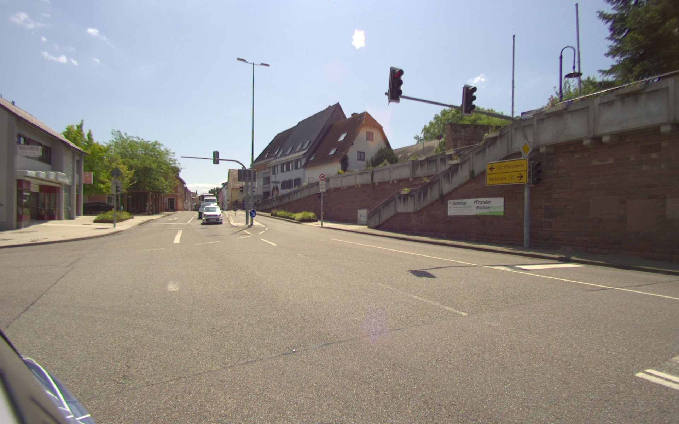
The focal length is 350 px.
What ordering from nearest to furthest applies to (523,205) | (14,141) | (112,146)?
1. (523,205)
2. (14,141)
3. (112,146)

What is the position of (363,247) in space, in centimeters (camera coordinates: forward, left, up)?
(1419, -118, -146)

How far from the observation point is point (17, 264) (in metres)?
10.3

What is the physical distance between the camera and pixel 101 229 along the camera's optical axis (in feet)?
78.4

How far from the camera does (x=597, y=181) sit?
12.5 metres

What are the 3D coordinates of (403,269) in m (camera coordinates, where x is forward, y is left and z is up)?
(8.79, -1.72, -1.41)

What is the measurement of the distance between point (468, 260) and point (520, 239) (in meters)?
5.54

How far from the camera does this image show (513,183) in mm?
14705

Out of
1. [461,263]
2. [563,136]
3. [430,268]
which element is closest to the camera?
[430,268]

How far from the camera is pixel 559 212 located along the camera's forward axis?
1366 centimetres

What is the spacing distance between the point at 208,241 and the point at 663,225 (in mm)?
17491

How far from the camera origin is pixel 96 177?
3875 centimetres

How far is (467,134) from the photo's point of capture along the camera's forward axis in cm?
3003

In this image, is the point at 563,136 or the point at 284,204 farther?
the point at 284,204

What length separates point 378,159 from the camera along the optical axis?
40068mm

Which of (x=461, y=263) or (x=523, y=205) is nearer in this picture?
(x=461, y=263)

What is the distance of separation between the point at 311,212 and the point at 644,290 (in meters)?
35.6

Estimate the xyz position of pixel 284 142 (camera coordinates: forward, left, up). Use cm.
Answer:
(6756, 960, 1278)

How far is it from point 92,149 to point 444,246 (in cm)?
3772

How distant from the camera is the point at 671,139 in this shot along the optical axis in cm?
1072

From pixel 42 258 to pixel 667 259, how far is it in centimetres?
1968

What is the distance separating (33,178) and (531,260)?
28.9 metres

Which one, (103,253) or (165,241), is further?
(165,241)
